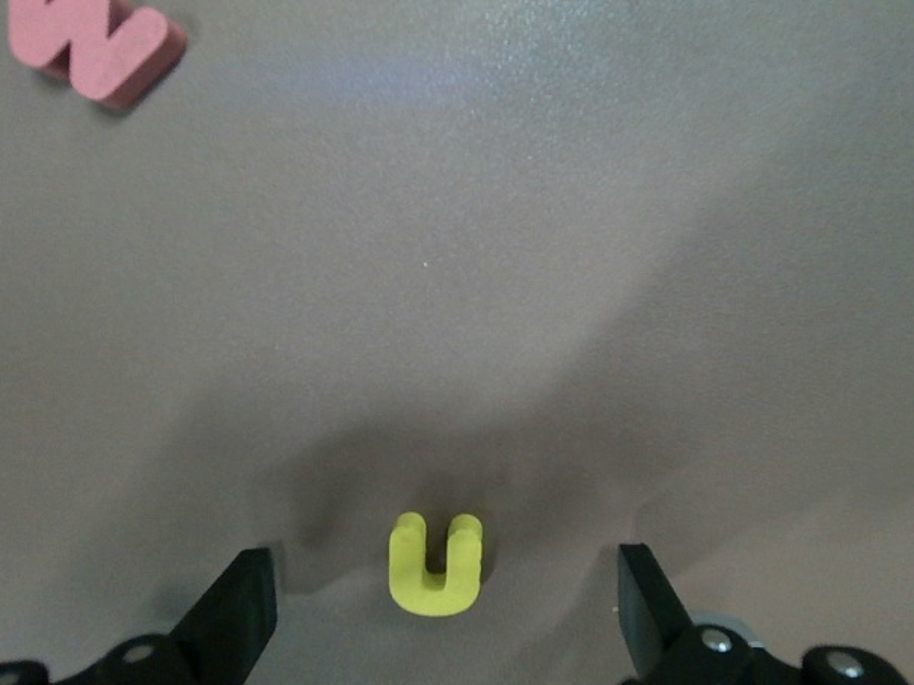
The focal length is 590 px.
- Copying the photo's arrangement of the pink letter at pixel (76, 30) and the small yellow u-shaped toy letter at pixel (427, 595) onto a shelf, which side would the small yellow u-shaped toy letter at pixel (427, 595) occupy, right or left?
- Right.
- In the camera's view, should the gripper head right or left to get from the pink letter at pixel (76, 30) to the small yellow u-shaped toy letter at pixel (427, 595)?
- Right.
